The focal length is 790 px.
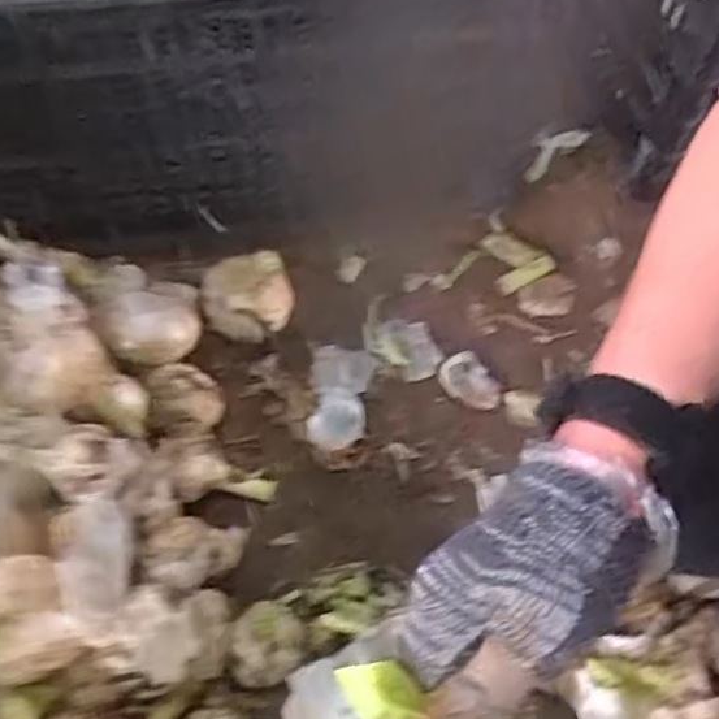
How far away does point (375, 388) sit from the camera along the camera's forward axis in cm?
58.0

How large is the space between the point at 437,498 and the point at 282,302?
182 mm

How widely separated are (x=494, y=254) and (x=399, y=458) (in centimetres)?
19.5

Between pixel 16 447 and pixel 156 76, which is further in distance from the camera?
pixel 156 76

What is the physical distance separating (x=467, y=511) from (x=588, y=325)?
0.604ft

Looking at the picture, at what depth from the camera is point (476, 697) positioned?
0.272 metres

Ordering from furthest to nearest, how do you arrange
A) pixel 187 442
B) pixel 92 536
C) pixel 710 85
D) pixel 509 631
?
pixel 710 85 → pixel 187 442 → pixel 92 536 → pixel 509 631

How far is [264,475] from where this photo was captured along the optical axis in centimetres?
54.5

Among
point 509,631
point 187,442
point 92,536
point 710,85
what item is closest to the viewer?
point 509,631

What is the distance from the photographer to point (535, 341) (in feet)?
1.996

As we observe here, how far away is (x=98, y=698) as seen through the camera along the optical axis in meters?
0.414

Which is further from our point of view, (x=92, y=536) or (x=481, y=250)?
(x=481, y=250)

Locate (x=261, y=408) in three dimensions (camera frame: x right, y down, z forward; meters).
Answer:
(-0.072, 0.038, 0.582)

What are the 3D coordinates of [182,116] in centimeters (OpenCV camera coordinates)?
(-12.3, -16.8, 55.7)

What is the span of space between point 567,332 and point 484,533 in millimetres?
351

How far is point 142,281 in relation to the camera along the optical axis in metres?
0.591

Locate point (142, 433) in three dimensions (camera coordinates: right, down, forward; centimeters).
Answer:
(-14.0, 4.9, 50.9)

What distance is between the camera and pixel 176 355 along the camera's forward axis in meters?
0.549

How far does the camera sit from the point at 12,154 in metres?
0.565

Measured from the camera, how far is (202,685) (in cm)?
44.6

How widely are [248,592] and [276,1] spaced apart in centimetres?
36.1

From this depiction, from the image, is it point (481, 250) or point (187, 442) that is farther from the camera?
point (481, 250)

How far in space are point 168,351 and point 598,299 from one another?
1.103 ft
